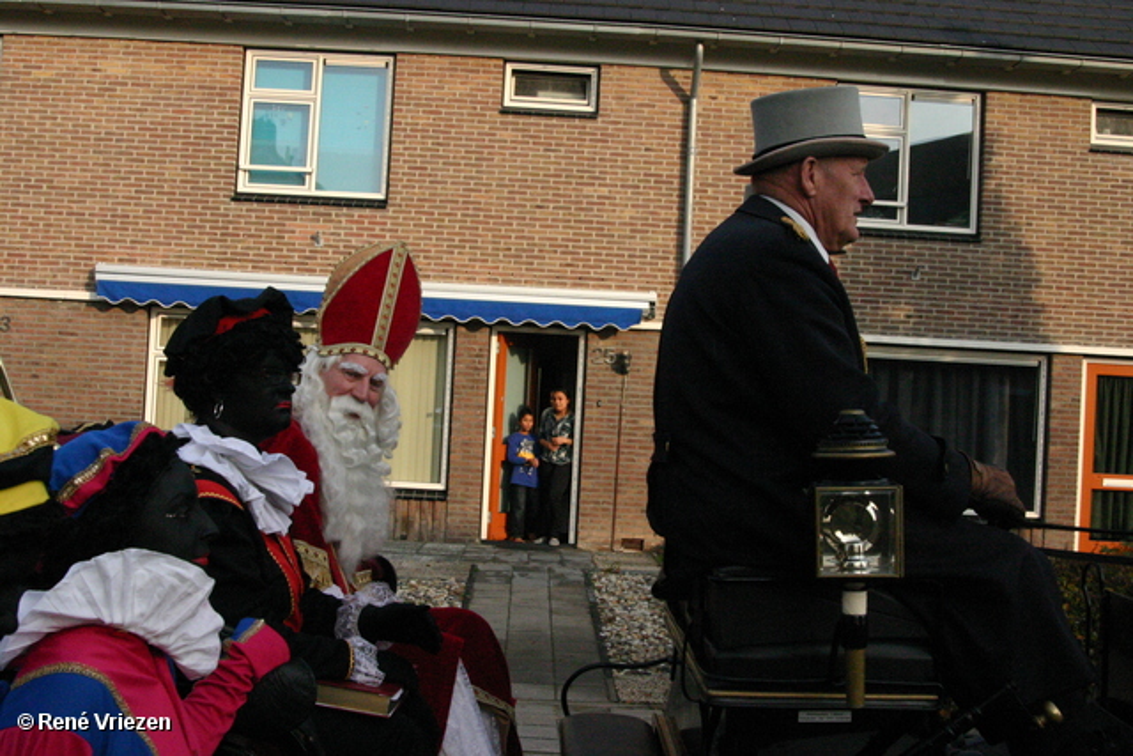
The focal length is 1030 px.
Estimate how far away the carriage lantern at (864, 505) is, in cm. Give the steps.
Edge pixels: (855, 408), (861, 580)
Real size ≈ 38.5 cm
Apparent size = √((861 - 855)² + (580 - 408)²) = 172 px
Distance = focal length × real size / apparent size = 1030 × 38.5 / 172 = 230.6 cm
